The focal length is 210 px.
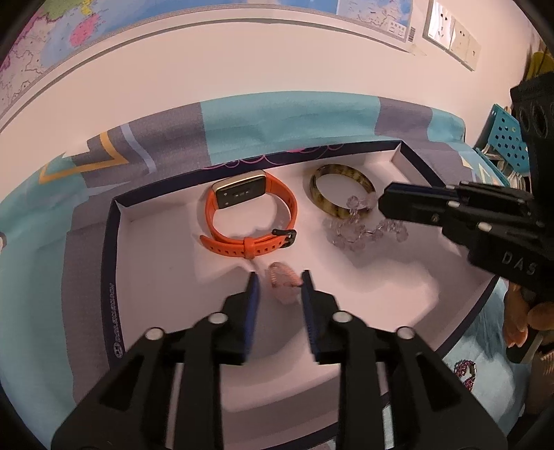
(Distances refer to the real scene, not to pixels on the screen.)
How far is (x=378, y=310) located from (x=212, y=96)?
0.25 meters

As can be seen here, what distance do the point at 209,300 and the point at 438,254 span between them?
0.19m

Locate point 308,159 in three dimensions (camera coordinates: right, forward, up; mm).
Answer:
(26, 179, 56)

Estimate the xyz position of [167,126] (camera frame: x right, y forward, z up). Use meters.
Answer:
(-0.117, 0.185, 0.102)

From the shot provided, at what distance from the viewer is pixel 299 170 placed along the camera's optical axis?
18.3 centimetres

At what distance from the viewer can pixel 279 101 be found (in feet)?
0.71

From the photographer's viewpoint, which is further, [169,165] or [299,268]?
[169,165]

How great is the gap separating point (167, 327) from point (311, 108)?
26.4cm

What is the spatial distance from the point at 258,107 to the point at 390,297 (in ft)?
0.73

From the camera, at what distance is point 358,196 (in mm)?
182

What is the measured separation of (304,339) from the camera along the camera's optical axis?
112 millimetres

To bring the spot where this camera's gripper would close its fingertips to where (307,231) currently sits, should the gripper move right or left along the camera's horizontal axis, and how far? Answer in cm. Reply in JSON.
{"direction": "right", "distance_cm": 2.2}

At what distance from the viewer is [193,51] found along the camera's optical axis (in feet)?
0.48

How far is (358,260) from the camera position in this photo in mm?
146

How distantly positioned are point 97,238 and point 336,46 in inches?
12.89

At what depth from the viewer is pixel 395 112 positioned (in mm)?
275

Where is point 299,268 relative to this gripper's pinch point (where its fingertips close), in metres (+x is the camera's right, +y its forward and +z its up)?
(0.014, 0.009, 0.005)

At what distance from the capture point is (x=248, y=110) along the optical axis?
8.27 inches

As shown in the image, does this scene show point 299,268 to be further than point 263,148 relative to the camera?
No

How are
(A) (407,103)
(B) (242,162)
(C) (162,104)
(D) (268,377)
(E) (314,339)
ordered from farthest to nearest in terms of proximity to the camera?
(A) (407,103), (C) (162,104), (B) (242,162), (D) (268,377), (E) (314,339)

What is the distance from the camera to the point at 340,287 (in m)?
0.13

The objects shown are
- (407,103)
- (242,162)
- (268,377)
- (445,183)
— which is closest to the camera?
(268,377)

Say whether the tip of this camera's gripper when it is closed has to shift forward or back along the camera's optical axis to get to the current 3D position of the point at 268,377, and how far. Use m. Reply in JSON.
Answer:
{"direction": "back", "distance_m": 0.033}

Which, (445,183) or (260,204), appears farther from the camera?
(445,183)

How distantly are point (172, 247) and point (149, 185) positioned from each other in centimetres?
5.1

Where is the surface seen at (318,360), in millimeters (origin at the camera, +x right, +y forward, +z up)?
(14, 65, -50)

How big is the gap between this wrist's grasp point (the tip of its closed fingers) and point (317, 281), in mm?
26
